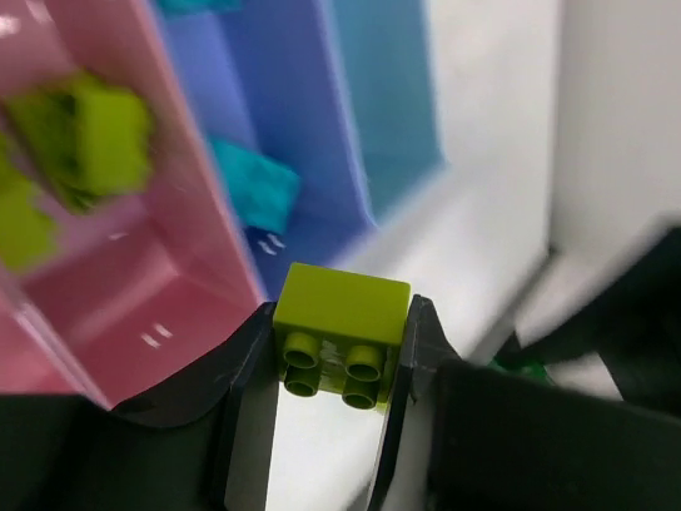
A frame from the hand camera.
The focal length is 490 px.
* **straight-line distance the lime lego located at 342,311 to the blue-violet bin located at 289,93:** 14.2 cm
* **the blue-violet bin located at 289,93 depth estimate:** 23.2 cm
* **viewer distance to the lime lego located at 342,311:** 12.5 cm
